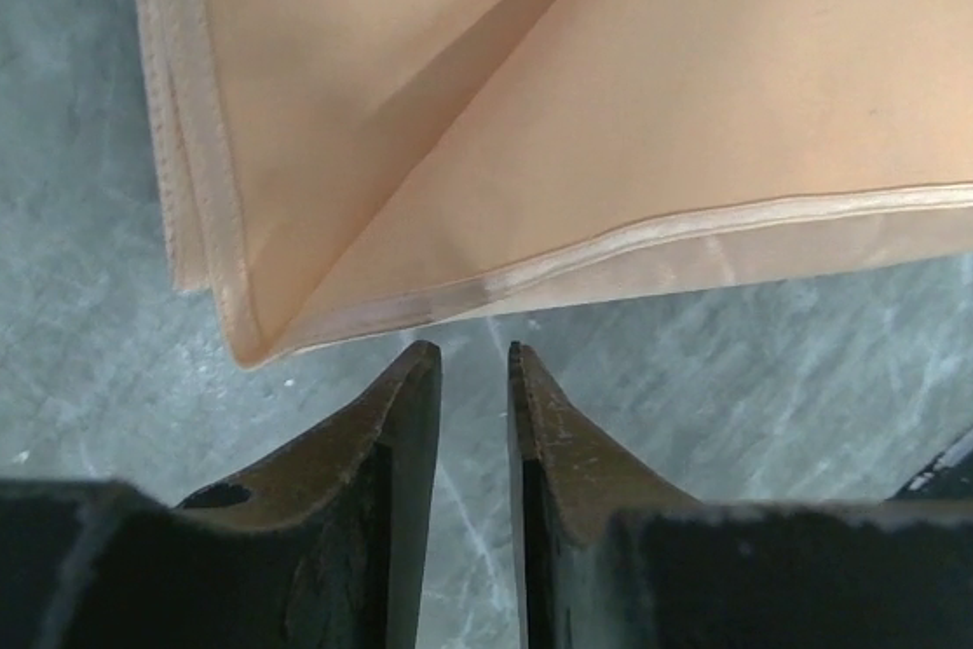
1. Compared with the jaws, is the peach-orange shiny cloth napkin at <551, 74> on the left or the right?
right
